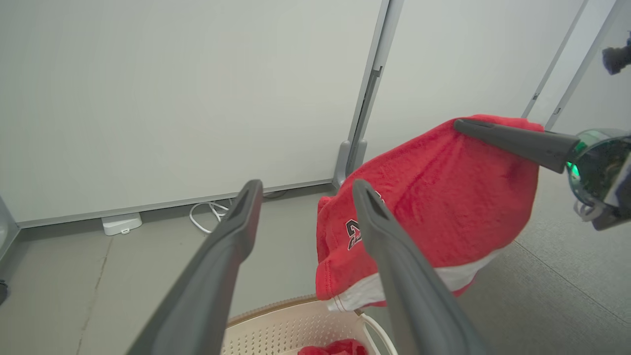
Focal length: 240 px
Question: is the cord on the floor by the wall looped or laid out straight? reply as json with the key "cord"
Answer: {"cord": "looped"}

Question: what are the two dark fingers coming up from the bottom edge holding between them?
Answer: they aren't holding anything, the gap between them is empty.

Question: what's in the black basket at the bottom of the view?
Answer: the basket is cream, not black; something red is in it

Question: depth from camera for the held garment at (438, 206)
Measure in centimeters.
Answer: 19.8

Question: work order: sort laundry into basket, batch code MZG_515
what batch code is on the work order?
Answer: MZG_515

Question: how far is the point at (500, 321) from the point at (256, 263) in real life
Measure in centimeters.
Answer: 53.4

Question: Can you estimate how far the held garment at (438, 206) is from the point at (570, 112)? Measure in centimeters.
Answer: 154.4

